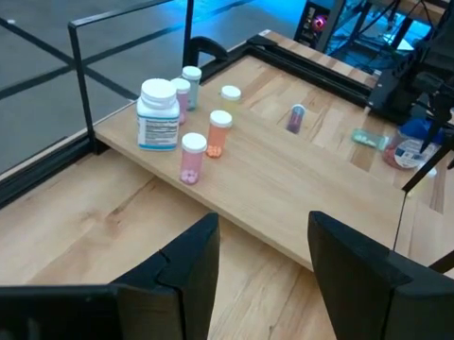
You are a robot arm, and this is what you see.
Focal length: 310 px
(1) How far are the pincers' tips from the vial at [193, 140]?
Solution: 0.24 m
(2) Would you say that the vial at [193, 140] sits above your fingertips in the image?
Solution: yes
